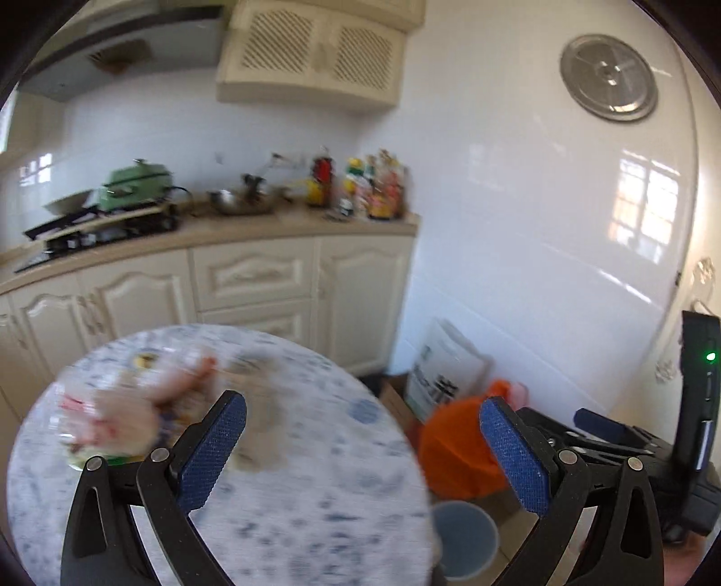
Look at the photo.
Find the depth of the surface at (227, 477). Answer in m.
About 0.225m.
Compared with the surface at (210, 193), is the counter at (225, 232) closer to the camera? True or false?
True.
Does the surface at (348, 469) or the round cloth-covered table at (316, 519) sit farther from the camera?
The surface at (348, 469) is the more distant one.
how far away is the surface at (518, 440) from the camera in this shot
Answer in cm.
7.7cm or so.
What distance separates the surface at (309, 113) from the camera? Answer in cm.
The depth is 114.2cm.
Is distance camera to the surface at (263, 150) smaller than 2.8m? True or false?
True.
